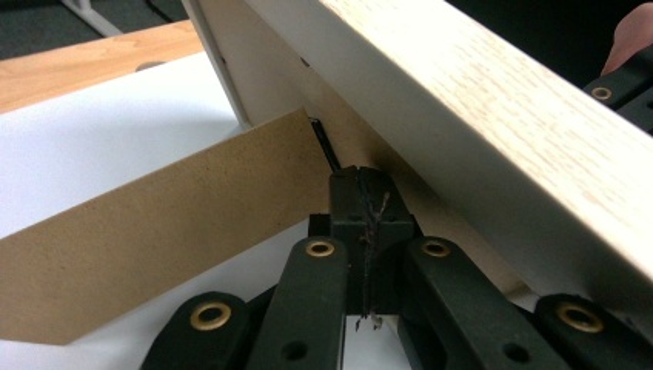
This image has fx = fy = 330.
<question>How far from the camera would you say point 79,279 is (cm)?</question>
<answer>14.9</answer>
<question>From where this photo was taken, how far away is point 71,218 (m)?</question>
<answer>0.132</answer>
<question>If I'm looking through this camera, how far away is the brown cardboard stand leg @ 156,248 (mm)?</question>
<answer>168</answer>
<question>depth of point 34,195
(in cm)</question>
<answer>21.2</answer>
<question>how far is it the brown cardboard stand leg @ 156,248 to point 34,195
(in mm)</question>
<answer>113</answer>
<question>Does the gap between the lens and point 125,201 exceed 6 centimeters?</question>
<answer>yes</answer>
